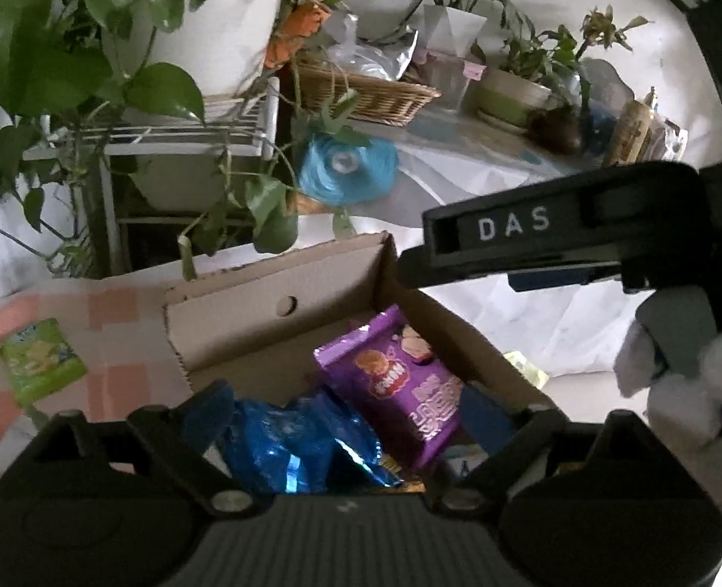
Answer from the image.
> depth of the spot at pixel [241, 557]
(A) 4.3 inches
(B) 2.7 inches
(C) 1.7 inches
(C) 1.7 inches
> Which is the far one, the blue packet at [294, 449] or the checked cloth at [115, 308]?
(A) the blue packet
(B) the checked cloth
(B) the checked cloth
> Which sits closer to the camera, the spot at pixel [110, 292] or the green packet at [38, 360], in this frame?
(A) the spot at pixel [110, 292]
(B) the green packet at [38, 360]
(B) the green packet at [38, 360]
